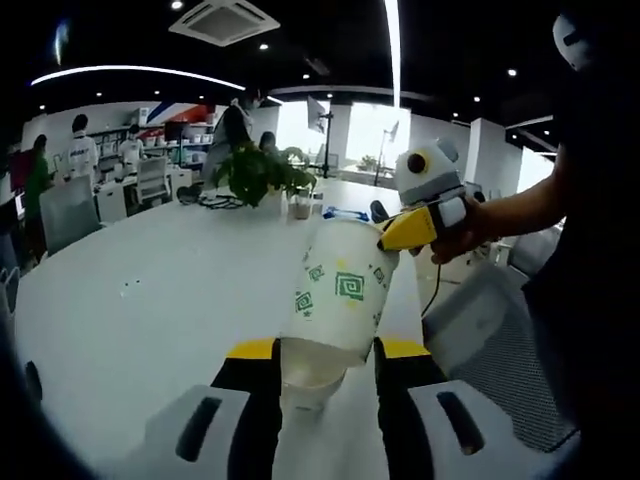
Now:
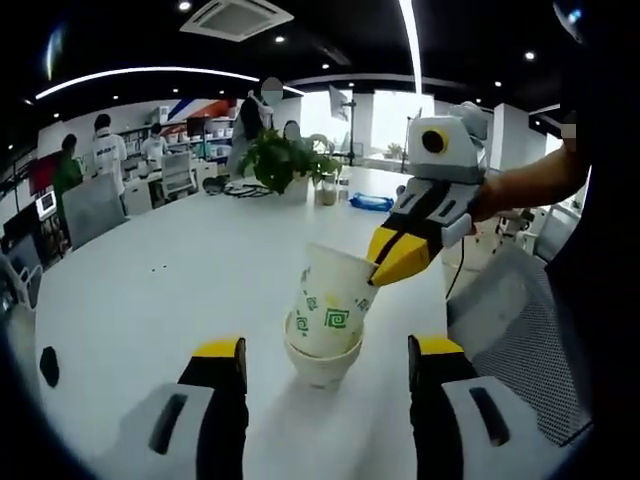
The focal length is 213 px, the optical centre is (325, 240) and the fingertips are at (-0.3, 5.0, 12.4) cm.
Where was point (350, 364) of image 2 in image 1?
[335, 390]
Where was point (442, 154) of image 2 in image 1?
[423, 174]
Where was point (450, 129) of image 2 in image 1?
[431, 152]
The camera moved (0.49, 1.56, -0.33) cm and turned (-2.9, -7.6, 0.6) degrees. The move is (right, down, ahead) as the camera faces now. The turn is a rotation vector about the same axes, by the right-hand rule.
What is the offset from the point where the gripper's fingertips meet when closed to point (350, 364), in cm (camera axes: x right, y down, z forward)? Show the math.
In image 1: (335, 390)
Lens distortion: too large to triangulate
Depth by eye ≈ 17.4 cm
Right of the camera ≈ 2.3 cm
Down from the camera ≈ 11.6 cm
From the fingertips = (right, down, depth) - fingertips = (2.3, 11.6, 17.4) - (-0.3, 5.0, 12.4) = (2.6, 6.6, 5.0) cm
Between the fingers? no
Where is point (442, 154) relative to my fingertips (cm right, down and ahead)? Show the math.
In image 1: (423, 174)
Lens distortion: too large to triangulate
Depth by eye ≈ 16.4 cm
Right of the camera ≈ 10.8 cm
Down from the camera ≈ -8.0 cm
From the fingertips = (right, down, depth) - fingertips = (10.8, -8.0, 16.4) - (-0.3, 5.0, 12.4) = (11.1, -13.0, 4.0) cm
Between the fingers? no
